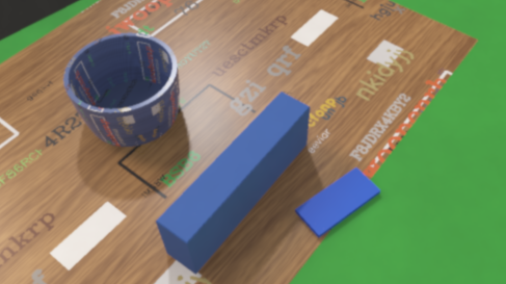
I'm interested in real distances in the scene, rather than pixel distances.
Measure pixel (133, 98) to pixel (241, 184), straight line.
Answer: 191 millimeters
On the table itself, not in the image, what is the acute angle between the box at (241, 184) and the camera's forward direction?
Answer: 39 deg
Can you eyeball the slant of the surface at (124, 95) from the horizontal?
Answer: 0 deg
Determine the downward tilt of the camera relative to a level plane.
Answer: 53 deg
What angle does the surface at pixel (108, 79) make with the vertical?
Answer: 10 deg
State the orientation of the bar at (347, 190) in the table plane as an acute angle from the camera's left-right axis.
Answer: 36 deg
